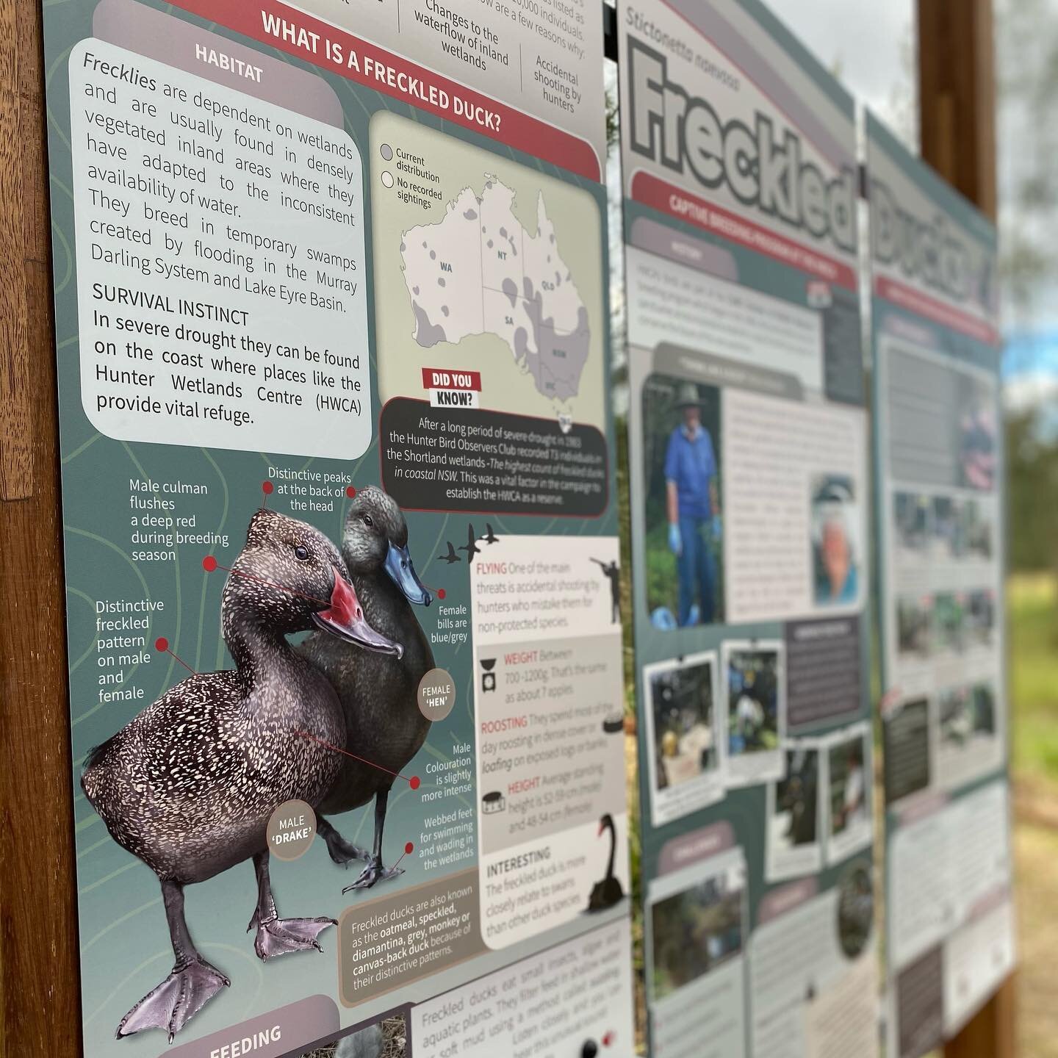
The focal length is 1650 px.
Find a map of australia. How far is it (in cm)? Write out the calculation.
Position in the image: (497, 286)
Opposite edges: (436, 222), (582, 370)
Apparent size = √((582 - 436)² + (370 - 222)²) = 208 px
Real size ≈ 18.7 cm
Depth = focal length · real size / apparent size = 1650 · 18.7 / 208 = 148.3 cm
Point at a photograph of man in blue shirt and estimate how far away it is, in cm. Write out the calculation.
Position in the image: (692, 509)
Opposite edges: (688, 382), (696, 623)
Apparent size = √((696 - 688)² + (623 - 382)²) = 241 px
Real size ≈ 26.0 cm
Depth = focal length · real size / apparent size = 1650 · 26.0 / 241 = 178.0 cm
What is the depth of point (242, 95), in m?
1.259
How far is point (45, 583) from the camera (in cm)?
114.3
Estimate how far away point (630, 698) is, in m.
1.648
